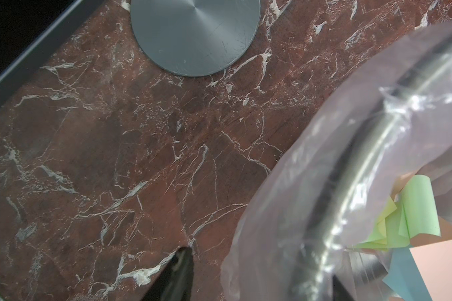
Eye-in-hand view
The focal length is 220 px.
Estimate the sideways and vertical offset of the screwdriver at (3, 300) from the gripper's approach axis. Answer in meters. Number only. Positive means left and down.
(+0.336, +0.252)
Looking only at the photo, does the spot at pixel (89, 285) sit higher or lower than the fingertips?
lower
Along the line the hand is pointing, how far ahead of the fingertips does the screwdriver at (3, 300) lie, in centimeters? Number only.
11.3
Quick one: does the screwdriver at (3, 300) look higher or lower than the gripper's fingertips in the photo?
lower
